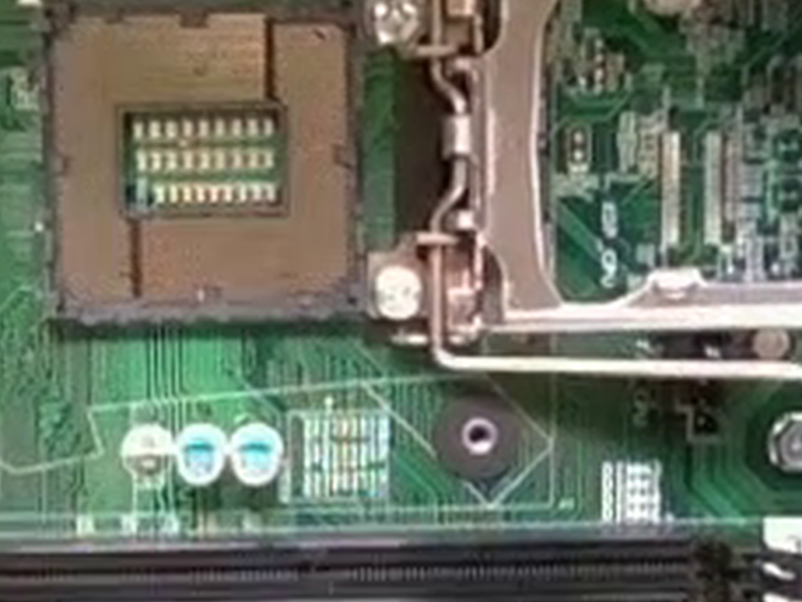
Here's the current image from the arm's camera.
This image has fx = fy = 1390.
Question: From this photo, how wide is the open CPU socket at (215,166)? Use a full sentence.
Answer: To grasp the open CPU socket at (215,166), the gripper must open about 1.6in.

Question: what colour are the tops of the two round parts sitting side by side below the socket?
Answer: light blue and white

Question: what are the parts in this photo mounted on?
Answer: they're mounted on a circuit board with printed traces and markings.

Question: Camera-to-open CPU socket at (215,166) range? Use a full sentence.
Answer: The distance between the lens and the open CPU socket at (215,166) is 7.3in.

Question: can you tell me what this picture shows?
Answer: it's a close-up of a computer motherboard with an open cpu socket, a metal bracket and lever next to it, and a long dark slot along the bottom.

